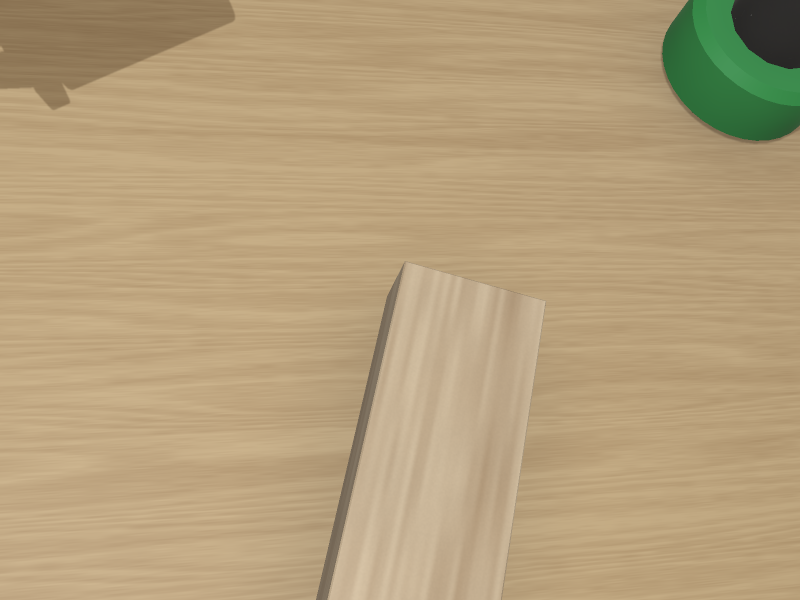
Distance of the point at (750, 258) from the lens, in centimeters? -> 36.4
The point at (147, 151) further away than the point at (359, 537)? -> yep
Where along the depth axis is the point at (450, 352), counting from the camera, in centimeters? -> 28.3
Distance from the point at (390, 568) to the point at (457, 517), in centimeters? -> 2.6
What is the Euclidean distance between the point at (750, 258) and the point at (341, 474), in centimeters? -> 19.8
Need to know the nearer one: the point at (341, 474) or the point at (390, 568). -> point at (390, 568)
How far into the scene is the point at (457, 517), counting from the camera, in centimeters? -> 26.3
